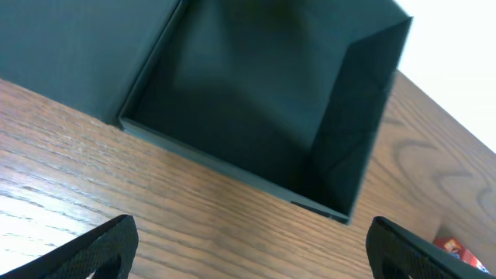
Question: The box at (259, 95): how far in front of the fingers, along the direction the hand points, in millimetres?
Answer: ~176 millimetres

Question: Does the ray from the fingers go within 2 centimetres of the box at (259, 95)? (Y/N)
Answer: Y

